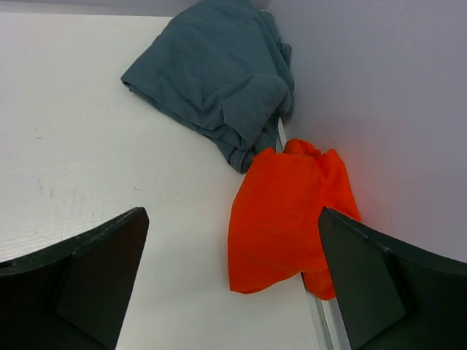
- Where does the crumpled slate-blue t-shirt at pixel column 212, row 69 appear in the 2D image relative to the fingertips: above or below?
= Above.
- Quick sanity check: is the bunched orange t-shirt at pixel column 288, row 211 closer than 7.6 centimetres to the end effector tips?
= No.
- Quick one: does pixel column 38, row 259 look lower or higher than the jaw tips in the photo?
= Lower.
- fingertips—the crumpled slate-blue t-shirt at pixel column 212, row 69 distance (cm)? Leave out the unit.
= 26.9
